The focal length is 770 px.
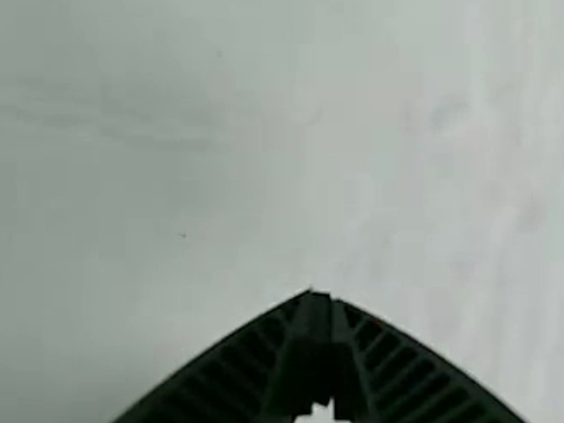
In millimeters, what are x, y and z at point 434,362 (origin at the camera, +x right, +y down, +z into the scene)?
(22, 22, 108)

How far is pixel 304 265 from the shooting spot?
0.197 metres

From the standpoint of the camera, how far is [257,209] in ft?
0.656

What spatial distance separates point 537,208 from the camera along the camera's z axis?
0.180 metres

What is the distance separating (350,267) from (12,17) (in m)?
0.115

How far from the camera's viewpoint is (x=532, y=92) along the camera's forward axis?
0.590ft

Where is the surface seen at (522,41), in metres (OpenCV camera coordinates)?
(0.058, -0.041, 0.180)

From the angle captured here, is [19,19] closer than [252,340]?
No

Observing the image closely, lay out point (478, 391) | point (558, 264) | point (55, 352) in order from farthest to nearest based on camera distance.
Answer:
point (55, 352)
point (558, 264)
point (478, 391)

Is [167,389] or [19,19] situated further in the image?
[19,19]

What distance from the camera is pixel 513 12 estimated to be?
0.181 meters

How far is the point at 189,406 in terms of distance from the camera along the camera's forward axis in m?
0.102

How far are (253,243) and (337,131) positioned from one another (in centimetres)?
3.6

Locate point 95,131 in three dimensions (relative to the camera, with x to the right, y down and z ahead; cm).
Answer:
(-4.9, -2.1, 21.2)

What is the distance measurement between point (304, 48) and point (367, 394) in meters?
0.115

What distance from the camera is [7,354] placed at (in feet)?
0.722

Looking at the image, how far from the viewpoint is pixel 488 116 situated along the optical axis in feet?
0.600

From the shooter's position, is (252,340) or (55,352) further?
(55,352)

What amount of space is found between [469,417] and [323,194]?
0.104m

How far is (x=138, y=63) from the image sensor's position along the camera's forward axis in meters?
0.209

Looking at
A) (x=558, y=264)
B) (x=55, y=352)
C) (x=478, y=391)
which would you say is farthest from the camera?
(x=55, y=352)

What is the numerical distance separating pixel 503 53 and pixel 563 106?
1.9 centimetres

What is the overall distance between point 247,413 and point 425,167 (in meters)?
0.102
